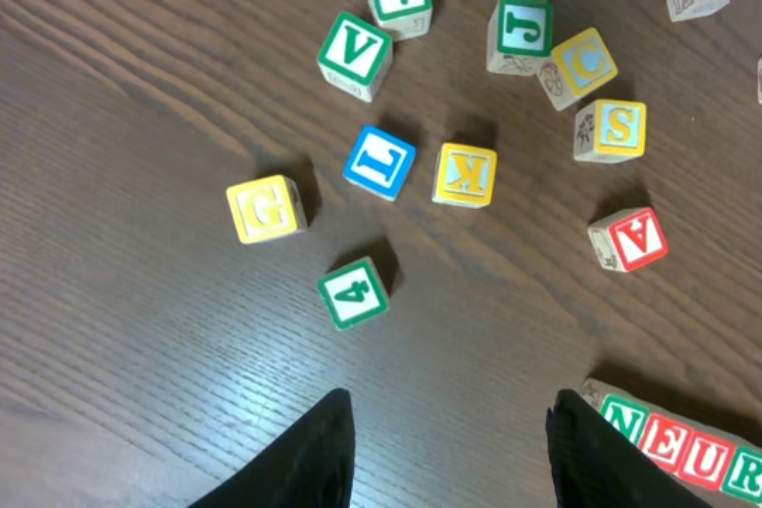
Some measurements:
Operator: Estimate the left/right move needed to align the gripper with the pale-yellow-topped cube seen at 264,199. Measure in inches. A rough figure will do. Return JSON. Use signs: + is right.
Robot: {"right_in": -4}
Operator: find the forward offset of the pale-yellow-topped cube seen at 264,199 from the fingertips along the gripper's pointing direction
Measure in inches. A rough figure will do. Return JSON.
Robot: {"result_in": 6}
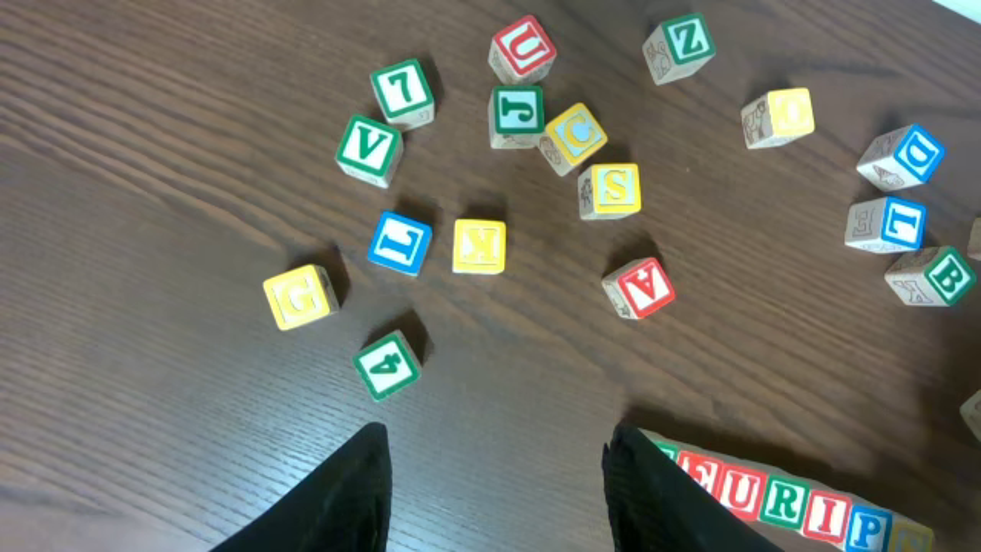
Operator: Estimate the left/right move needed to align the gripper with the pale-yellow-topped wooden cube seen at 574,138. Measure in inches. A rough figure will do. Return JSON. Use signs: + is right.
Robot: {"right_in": 2}
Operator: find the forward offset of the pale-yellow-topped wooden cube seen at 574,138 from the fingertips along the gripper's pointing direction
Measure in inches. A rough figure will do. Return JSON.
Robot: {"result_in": 9}
